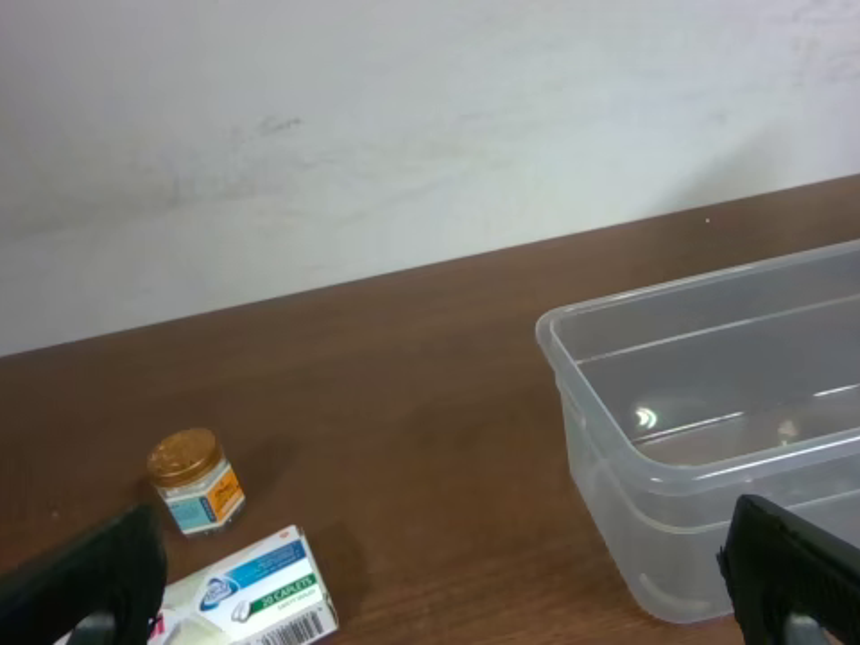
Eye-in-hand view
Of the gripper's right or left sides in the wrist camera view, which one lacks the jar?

right

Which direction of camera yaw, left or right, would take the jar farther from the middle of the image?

right

